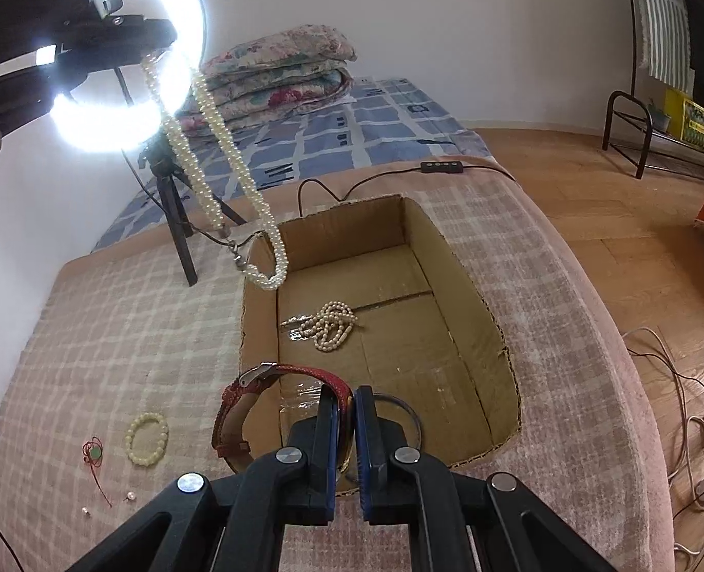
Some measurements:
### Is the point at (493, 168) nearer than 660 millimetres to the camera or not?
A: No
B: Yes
B

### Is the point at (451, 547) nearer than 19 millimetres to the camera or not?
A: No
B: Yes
A

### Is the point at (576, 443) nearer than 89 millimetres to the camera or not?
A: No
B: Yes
A

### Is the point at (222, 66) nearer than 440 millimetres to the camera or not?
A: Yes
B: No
B

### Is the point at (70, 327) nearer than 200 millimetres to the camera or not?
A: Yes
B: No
B

